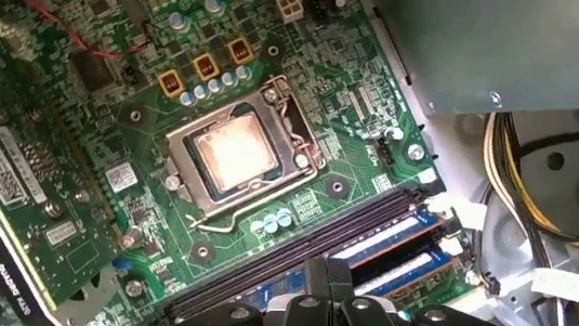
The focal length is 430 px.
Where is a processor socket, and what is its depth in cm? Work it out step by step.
Location: (245, 154)
Edge pixels: (178, 193), (308, 125)
Size in pixels = sqrt((308 - 178)^2 + (193 - 125)^2) = 147 px
Real size: about 7.2 cm
Distance = focal length * real size / size in pixels = 430 * 7.2 / 147 = 21.1 cm
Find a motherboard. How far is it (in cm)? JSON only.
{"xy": [205, 108], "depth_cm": 20.9}
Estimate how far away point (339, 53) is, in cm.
21.3
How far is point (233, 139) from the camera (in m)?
0.207
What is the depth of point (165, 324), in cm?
20.5
